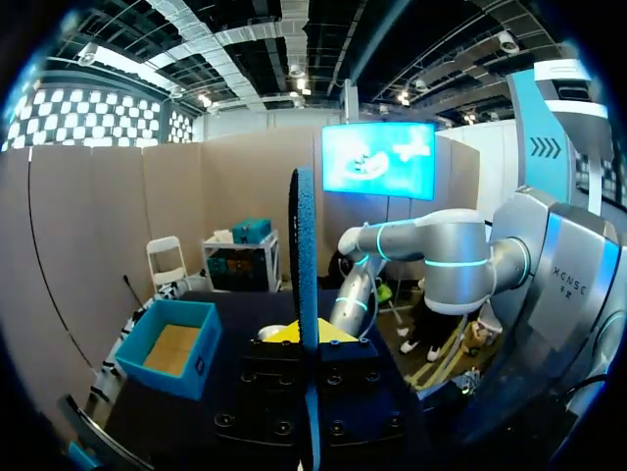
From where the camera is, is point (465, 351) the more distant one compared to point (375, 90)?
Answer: no
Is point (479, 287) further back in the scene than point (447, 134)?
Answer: no
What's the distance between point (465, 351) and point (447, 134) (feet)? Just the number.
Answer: 11.5
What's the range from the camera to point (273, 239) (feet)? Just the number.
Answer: 7.4
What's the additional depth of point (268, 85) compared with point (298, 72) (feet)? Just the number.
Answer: 4.3
